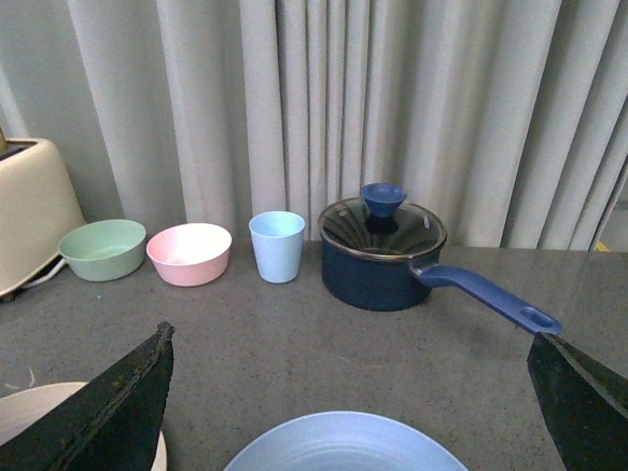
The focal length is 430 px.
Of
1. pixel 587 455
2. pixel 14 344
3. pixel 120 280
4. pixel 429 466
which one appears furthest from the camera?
pixel 120 280

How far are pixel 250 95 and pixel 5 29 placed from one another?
13.15 inches

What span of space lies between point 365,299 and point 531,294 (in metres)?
0.242

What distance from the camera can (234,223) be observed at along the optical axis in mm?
724

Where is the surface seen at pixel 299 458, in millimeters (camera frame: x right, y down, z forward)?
(-12, 188, 355)

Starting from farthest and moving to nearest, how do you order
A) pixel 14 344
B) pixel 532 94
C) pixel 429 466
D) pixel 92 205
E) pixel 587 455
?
pixel 92 205, pixel 532 94, pixel 14 344, pixel 429 466, pixel 587 455

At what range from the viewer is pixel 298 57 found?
565 millimetres

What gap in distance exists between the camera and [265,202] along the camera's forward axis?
26.43 inches

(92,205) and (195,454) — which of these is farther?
(92,205)

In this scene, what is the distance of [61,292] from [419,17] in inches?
23.90

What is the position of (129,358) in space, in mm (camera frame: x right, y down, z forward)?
(-37, 24, 84)

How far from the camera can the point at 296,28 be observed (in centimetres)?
54.7

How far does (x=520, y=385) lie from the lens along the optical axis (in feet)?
1.466

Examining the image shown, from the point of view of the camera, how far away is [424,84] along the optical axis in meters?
0.604

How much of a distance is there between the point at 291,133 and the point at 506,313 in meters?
0.374

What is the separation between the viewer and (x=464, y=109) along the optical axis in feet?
2.054

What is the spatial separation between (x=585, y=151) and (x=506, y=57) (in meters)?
0.180

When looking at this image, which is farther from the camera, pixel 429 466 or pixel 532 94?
pixel 532 94

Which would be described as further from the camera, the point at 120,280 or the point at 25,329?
the point at 120,280

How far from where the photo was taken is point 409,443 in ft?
1.179

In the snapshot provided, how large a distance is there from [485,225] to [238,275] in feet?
1.311

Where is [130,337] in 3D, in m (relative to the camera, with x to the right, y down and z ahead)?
(-0.217, 0.121, 0.502)

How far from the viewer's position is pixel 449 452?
37.7 cm
